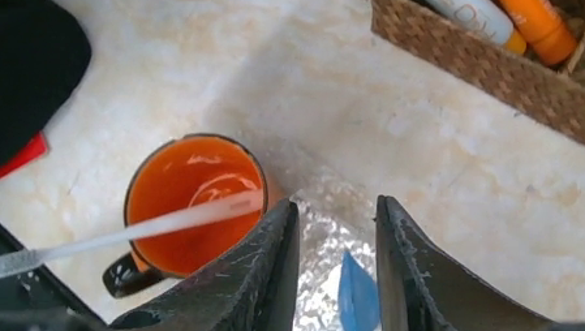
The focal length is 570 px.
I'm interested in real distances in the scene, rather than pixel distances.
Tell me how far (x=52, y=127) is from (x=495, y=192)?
1.165 feet

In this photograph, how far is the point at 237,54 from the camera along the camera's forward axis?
466mm

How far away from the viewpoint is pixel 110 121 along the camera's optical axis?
47.1cm

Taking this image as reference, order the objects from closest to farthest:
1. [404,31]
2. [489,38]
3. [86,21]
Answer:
[489,38], [404,31], [86,21]

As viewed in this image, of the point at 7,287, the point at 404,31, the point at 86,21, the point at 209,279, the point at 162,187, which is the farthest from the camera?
the point at 86,21

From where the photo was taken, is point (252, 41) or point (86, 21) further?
point (86, 21)

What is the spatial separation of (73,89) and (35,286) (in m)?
0.157

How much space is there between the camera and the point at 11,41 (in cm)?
46.3

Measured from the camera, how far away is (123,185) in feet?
1.497

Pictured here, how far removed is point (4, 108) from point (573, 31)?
45.7 cm

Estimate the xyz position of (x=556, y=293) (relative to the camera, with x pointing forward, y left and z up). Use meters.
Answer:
(0.380, -0.184, -0.090)

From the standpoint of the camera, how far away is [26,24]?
46.4 centimetres

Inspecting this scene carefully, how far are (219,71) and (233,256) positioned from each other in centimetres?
37.4

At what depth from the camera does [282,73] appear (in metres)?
0.455

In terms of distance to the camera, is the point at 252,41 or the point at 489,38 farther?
the point at 252,41

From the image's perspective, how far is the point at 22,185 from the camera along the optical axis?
47.1cm

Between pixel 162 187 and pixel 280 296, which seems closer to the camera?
pixel 280 296

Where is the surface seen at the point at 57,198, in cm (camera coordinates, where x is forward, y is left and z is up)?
(46.3, 18.2, -2.5)

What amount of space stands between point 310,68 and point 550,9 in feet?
0.614

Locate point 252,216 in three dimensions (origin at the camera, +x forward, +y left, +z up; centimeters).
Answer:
(40.2, 2.7, -3.5)

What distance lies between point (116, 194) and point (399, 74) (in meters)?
0.239

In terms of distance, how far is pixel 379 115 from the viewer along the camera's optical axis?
1.419 feet

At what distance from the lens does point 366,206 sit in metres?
0.417
